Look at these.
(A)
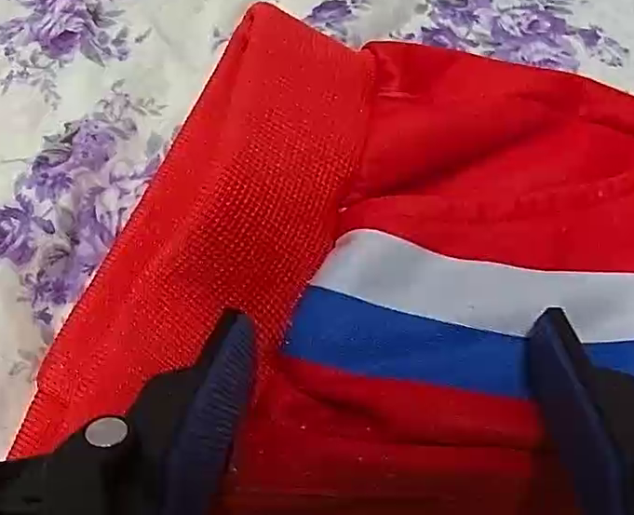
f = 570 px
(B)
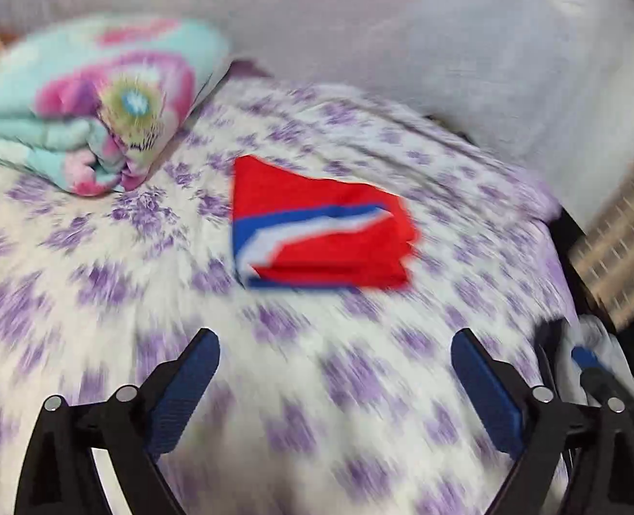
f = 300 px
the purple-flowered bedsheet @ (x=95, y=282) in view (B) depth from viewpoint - 20.5 cm
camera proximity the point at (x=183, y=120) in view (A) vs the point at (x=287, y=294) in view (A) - The point at (x=287, y=294) in view (A)
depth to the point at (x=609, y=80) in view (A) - 17.4 cm
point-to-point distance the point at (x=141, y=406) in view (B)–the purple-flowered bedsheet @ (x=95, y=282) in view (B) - 19.8 cm
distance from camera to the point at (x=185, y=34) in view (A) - 16.9 cm
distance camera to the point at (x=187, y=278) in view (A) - 11.6 cm
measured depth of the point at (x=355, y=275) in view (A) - 12.8 cm
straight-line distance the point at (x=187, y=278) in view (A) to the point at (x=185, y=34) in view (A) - 9.2 cm
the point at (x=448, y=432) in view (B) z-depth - 25.8 cm
